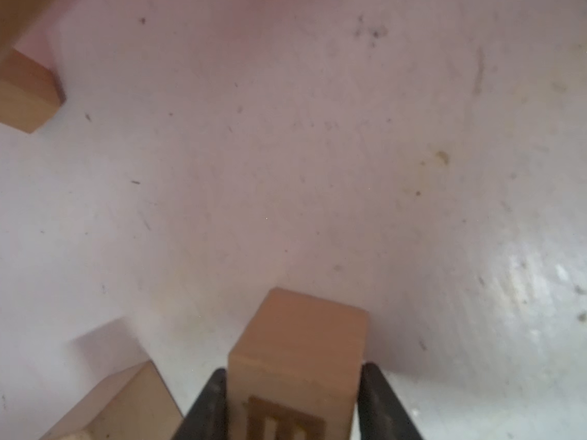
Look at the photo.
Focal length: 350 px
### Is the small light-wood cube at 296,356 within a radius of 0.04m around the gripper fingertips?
Yes

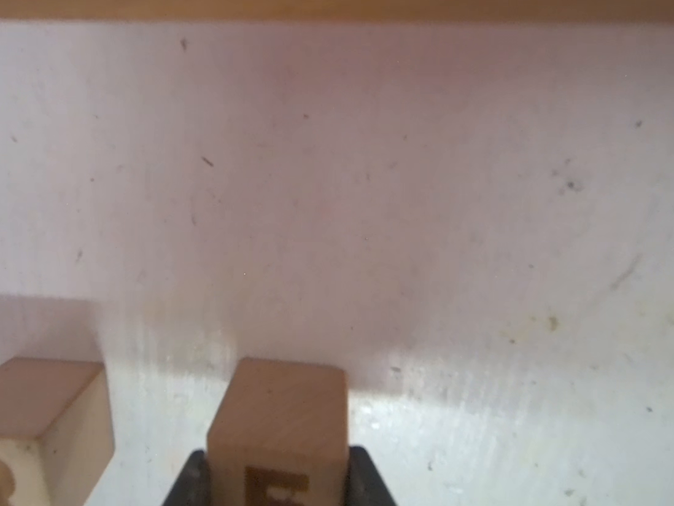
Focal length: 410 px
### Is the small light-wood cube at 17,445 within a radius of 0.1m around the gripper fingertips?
Yes

